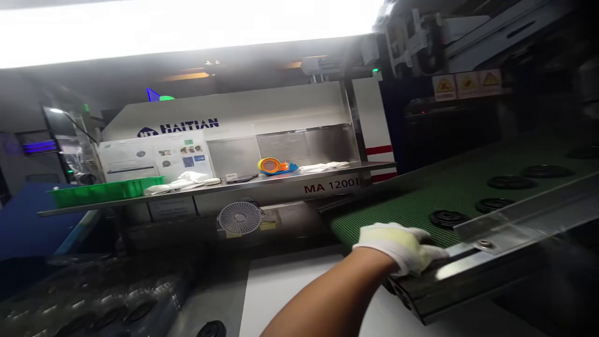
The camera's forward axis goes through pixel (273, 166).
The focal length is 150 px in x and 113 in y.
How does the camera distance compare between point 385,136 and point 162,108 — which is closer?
point 162,108

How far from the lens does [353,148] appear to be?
0.678m

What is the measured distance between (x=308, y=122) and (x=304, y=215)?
57.5 cm

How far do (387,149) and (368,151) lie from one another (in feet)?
0.522

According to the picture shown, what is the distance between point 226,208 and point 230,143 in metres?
0.354

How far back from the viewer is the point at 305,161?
674 millimetres

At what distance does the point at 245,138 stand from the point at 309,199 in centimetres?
51.3

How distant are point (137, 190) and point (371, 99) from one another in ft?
3.602

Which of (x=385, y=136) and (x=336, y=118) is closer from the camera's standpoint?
(x=336, y=118)

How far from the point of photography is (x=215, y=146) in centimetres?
64.7

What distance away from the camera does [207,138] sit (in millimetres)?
643

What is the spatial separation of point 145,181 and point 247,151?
0.406m

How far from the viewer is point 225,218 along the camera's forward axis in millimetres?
528

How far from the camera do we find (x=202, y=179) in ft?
1.911

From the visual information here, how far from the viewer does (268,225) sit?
67.5cm

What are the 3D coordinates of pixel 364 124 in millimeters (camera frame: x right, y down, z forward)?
(418, -258, 677)

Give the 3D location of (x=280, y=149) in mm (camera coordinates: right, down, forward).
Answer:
(27, -103, 660)

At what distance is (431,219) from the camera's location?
0.333 m

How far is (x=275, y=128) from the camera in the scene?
2.200ft

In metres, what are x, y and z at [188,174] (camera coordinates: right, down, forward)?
(-0.348, 0.046, 0.598)

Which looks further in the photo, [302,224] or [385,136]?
[385,136]
